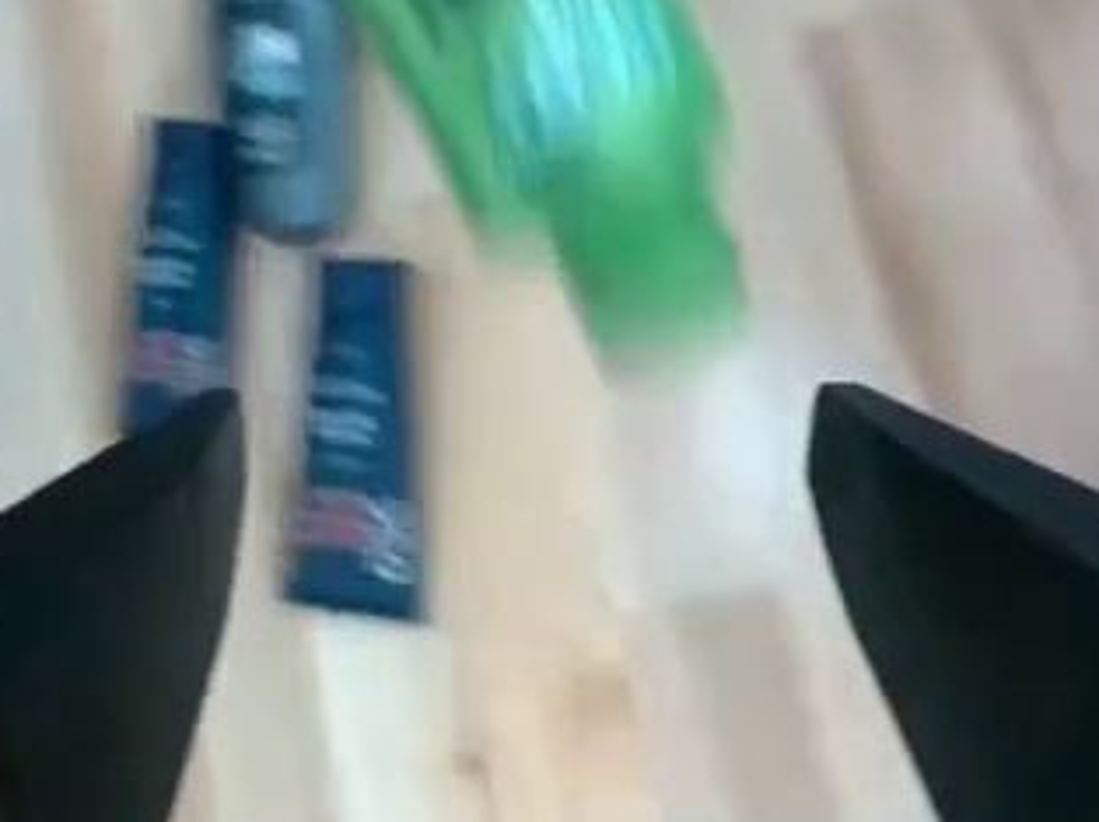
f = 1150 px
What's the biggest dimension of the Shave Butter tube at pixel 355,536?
Approximately 9.9cm

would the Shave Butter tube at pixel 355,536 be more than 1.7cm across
Yes

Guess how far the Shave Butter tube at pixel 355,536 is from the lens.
Approximately 32.1cm

